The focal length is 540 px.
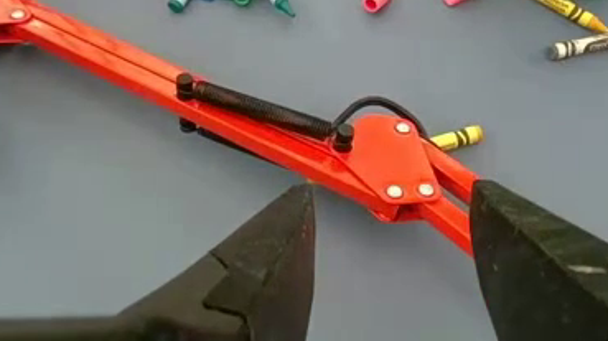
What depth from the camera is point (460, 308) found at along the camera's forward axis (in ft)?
0.797

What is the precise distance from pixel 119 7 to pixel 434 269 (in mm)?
230

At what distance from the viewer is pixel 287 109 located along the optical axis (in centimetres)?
23.8

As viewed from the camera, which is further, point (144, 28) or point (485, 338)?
point (144, 28)

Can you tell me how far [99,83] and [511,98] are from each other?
22.4 centimetres

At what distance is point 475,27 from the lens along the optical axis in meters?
0.302

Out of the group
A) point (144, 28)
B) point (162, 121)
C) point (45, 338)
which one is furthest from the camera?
point (144, 28)

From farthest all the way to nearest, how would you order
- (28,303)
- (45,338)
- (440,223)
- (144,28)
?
(144,28) > (28,303) > (440,223) > (45,338)

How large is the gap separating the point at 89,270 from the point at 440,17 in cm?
23.0

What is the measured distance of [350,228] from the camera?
0.259 metres

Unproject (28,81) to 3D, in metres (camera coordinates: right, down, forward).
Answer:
(-0.149, -0.049, 0.296)

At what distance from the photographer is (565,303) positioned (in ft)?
0.221

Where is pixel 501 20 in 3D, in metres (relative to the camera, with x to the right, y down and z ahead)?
(0.117, -0.089, 0.303)

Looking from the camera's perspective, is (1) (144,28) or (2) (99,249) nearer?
(2) (99,249)

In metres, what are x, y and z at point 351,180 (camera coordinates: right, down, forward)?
(0.021, 0.004, 0.228)

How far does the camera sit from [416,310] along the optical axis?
0.243m

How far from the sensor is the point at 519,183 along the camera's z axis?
0.264 metres

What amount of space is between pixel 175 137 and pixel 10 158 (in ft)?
0.269

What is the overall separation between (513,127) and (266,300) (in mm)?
239

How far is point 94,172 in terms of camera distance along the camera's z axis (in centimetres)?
27.4

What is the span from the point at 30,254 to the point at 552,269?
0.248 meters

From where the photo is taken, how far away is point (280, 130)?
241mm
